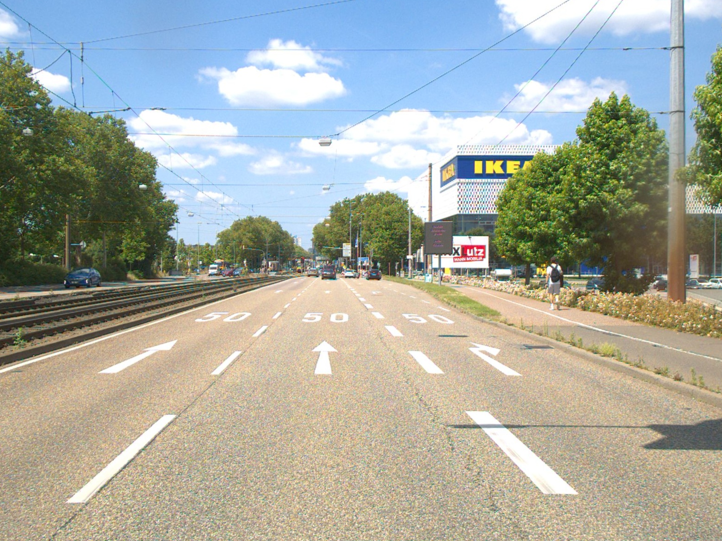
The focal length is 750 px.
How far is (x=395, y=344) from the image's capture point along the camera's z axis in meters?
15.8

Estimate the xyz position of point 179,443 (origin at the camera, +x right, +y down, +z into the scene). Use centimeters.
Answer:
(-164, 150, 676)

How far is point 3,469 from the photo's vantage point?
19.3 ft

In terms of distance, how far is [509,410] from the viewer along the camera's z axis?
8539 mm

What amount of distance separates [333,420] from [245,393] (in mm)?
2182

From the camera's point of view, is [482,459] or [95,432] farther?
[95,432]

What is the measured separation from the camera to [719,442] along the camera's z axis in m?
7.06

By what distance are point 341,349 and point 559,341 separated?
4551 mm

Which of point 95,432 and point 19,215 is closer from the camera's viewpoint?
point 95,432

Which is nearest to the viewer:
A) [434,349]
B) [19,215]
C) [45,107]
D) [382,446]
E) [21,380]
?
[382,446]

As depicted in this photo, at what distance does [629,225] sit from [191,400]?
67.0ft

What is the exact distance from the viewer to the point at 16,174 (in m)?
50.3

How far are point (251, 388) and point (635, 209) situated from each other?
19.0m

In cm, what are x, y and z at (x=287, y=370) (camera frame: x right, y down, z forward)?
(-116, 150, 1173)

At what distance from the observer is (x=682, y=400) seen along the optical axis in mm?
9412

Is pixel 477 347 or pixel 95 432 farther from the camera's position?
pixel 477 347

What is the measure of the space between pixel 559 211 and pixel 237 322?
12.7m

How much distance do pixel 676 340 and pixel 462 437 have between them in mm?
9522

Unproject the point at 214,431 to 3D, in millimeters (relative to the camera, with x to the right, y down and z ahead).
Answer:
(-1440, 1506, 7308)

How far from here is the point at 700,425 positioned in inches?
309

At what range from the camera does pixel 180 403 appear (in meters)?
8.72

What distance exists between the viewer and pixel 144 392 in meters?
9.56

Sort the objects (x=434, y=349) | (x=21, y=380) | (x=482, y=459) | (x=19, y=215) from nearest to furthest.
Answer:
(x=482, y=459)
(x=21, y=380)
(x=434, y=349)
(x=19, y=215)
